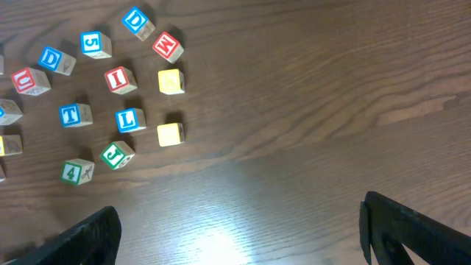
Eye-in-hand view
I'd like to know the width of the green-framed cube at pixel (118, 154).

38 mm

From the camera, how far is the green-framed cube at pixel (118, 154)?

351 mm

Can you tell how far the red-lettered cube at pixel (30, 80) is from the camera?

354 mm

